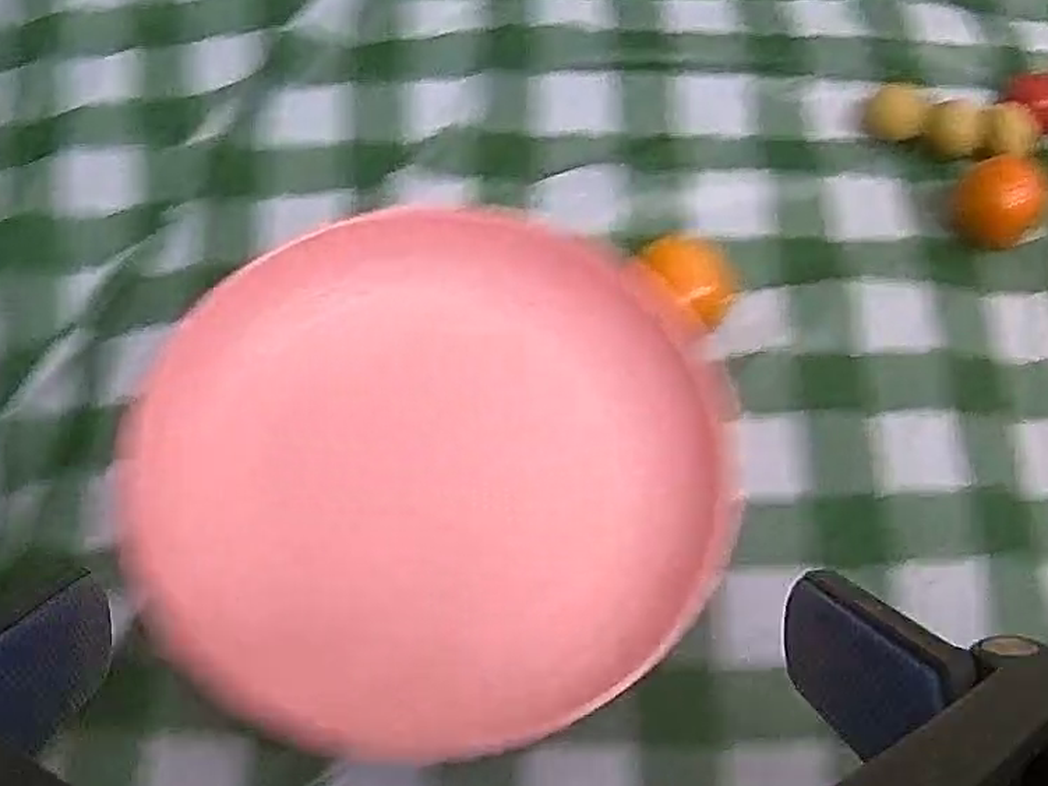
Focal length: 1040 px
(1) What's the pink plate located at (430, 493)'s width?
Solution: The pink plate located at (430, 493) is roughly 19.8cm across.
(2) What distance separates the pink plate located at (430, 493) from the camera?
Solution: The pink plate located at (430, 493) has a depth from the camera of 34.1cm.
